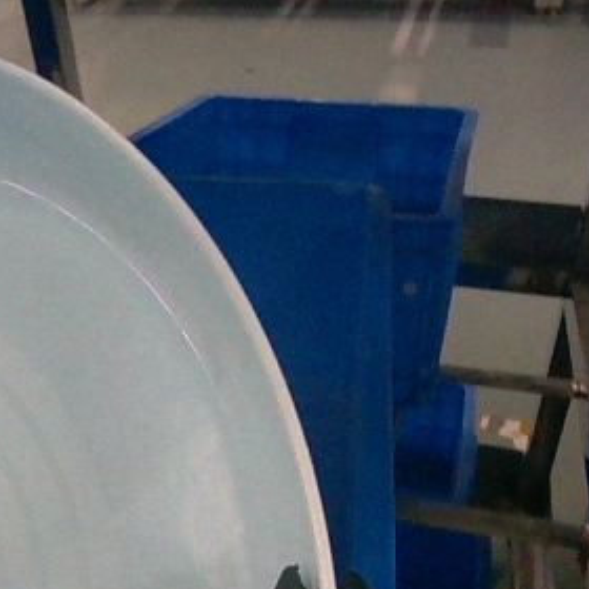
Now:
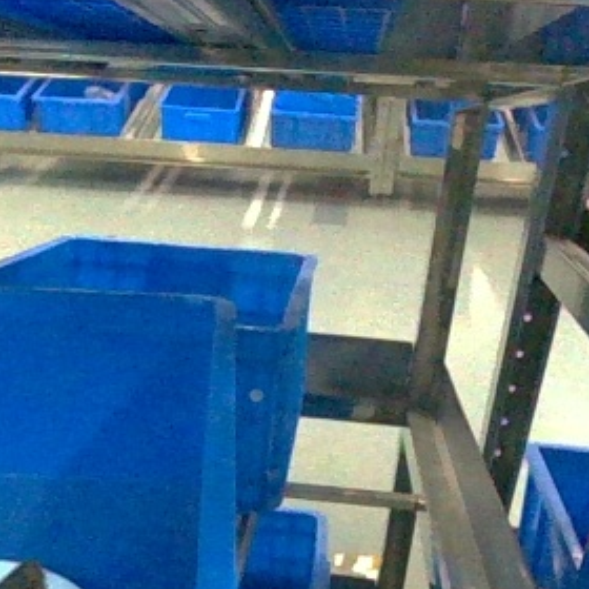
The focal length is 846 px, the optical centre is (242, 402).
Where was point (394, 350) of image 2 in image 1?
[560, 215]
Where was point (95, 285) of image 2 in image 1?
[238, 146]
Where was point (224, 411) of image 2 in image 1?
[380, 333]
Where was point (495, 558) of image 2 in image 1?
out of view
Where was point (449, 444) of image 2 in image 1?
out of view
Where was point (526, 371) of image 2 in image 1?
out of view
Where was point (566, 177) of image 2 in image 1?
out of view
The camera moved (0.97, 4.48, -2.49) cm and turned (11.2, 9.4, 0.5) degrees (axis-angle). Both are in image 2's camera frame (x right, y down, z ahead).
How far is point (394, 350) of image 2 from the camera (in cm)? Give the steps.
In image 1: (560, 215)
Lens distortion: small
Without the rotation = (560, 215) rotated by (-11.2, -9.4, -0.5) degrees = (403, 386)
Disparity in y = 386 - 350 = 36 px
Pixels from centre = 386 - 402 = -16 px
Depth = (focal length × move down - pixels from centre × move ahead) / disparity = (846 × 4.48 - (-16) × (-2.49)) / 36 = (3790.08 - 39.84) / 36 = 3750.24 / 36 = 104.2 cm
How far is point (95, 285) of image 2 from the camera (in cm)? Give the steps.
In image 1: (238, 146)
Lens distortion: small
Without the rotation = (238, 146) rotated by (-11.2, -9.4, -0.5) degrees = (99, 317)
Disparity in y = 317 - 285 = 32 px
Pixels from centre = 317 - 402 = -85 px
Depth = (focal length × move down - pixels from centre × move ahead) / disparity = (846 × 4.48 - (-85) × (-2.49)) / 32 = (3790.08 - 211.65) / 32 = 3578.43 / 32 = 111.8 cm
